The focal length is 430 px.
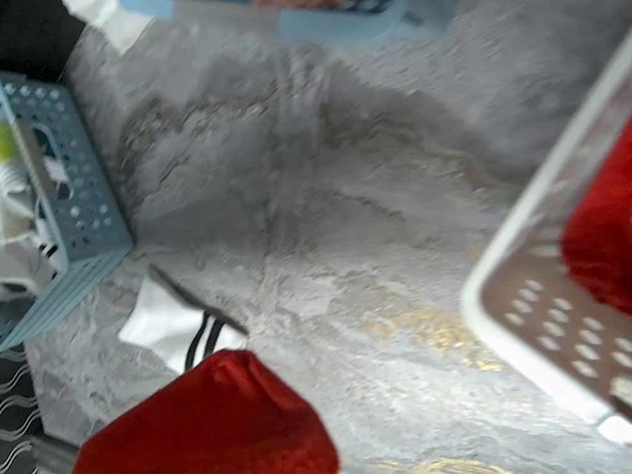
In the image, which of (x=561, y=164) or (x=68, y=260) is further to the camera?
(x=68, y=260)

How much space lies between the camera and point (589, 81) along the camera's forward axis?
23.0cm

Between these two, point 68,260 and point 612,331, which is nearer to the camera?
point 612,331

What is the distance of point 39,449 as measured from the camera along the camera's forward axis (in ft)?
2.193

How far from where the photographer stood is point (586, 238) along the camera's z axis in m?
0.224

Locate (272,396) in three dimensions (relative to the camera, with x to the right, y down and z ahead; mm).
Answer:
(-16, 53, 148)

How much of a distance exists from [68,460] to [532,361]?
70.5 cm

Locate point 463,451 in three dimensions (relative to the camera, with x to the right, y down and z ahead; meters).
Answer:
(0.095, 0.133, 0.287)

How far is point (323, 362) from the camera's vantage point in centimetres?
33.4

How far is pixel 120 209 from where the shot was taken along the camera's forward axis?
44.7cm

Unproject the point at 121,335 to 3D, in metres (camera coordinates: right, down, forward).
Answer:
(-0.222, 0.104, 0.451)

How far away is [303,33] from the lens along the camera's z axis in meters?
0.212

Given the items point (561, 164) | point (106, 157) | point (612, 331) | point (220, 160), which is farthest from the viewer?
point (106, 157)

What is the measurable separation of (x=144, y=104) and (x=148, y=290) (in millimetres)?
172

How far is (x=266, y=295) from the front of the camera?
13.99 inches

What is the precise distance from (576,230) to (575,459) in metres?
0.125

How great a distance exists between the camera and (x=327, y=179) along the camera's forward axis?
311mm

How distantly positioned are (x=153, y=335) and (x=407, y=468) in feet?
0.904

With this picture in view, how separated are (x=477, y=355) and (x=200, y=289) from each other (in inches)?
9.64

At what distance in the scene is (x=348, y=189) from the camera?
0.996 feet

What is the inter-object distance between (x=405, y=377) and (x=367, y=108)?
17.2cm

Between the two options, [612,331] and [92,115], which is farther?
[92,115]

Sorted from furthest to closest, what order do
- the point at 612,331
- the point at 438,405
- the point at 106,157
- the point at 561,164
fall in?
the point at 106,157, the point at 438,405, the point at 612,331, the point at 561,164
